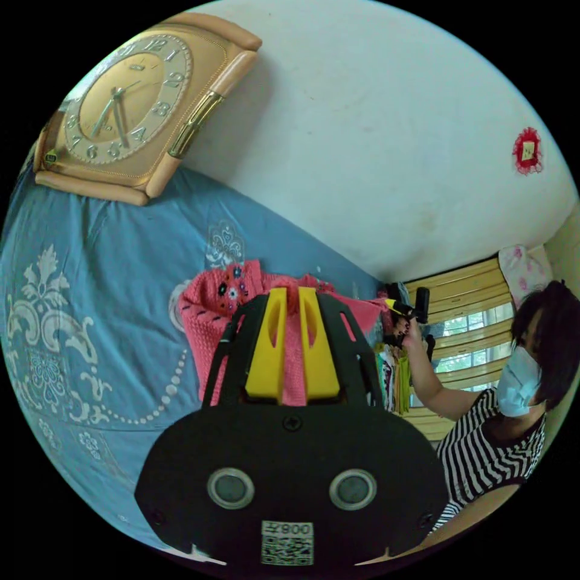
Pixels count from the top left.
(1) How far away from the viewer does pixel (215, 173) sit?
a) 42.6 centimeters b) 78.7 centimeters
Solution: a
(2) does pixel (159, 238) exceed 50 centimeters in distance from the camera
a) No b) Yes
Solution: a
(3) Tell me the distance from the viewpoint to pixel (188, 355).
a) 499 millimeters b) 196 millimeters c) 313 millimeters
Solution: c
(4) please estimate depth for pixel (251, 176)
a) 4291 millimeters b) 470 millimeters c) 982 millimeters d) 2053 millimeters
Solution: b
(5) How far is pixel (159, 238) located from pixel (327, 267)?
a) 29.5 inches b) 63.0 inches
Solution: a
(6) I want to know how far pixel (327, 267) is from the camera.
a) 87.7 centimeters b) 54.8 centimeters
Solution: a
